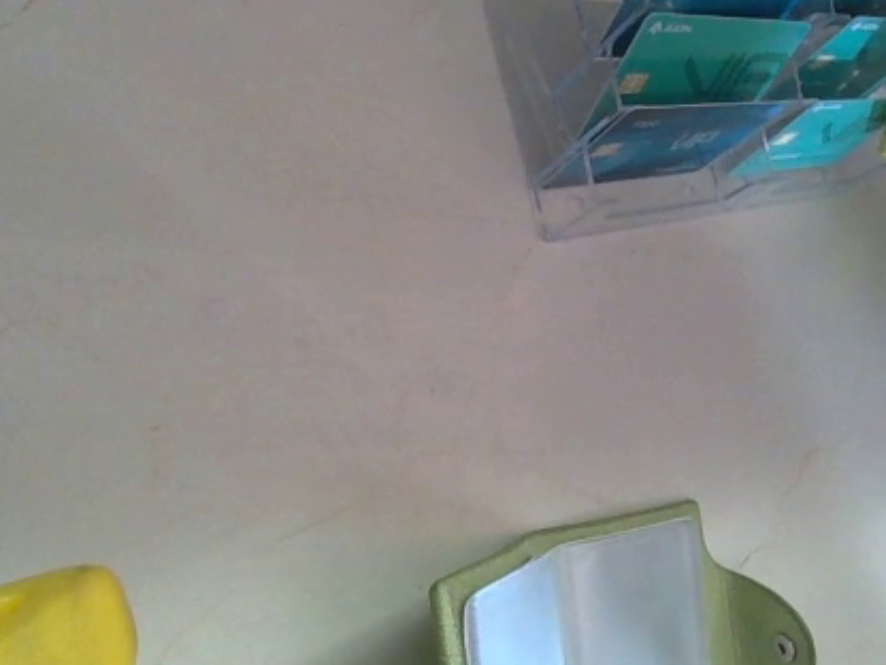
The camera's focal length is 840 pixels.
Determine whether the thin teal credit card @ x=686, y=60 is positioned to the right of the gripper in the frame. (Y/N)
Y

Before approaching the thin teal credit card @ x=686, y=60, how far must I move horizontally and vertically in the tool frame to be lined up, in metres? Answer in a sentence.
To center the thin teal credit card @ x=686, y=60 on the tool axis, the gripper moves 0.048 metres right and 0.022 metres up.

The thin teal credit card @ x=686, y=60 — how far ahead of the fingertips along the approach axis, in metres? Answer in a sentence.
In the gripper's forward direction, the gap from the tips to the thin teal credit card @ x=686, y=60 measures 0.214 metres.

